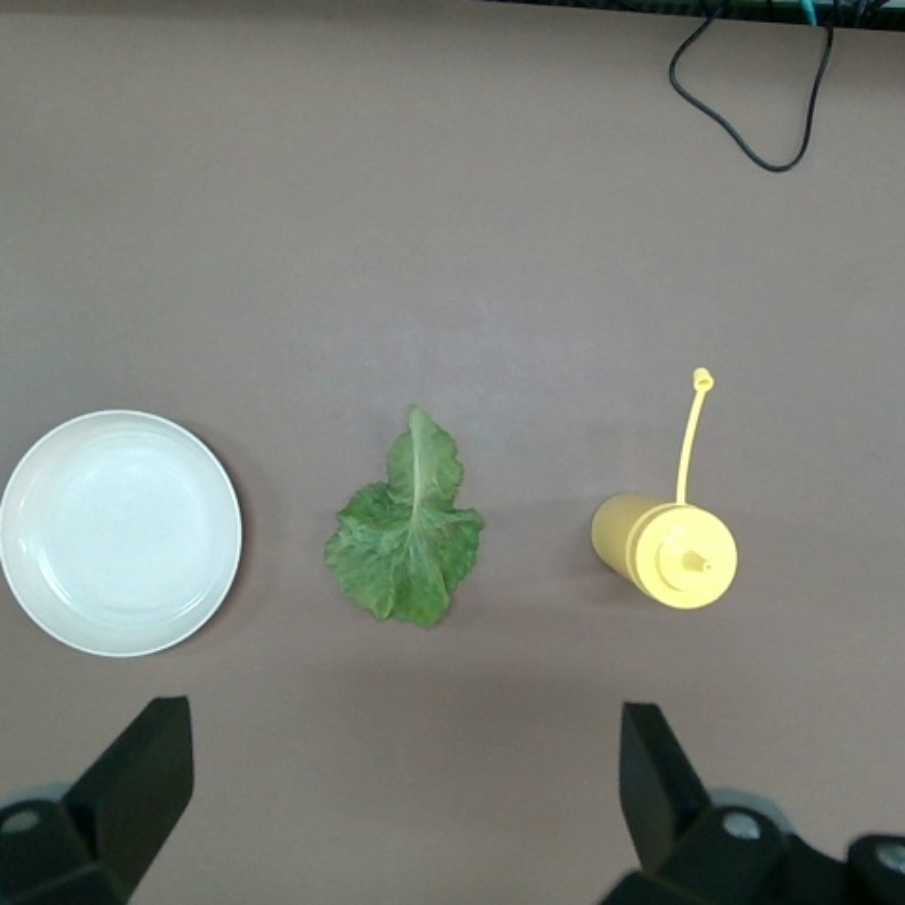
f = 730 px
Prompt: If you swept your gaze across the photo from one side edge to the other, which edge, right or left, should you start from to reach the yellow bottle at [672, 547] as early as possible?
1. left
2. right
Response: 2

Prompt: From the camera's view, to catch the green lettuce leaf before it topples sideways into the yellow bottle at [672, 547], put the support on its right or left side?
1. right
2. left
Response: 1

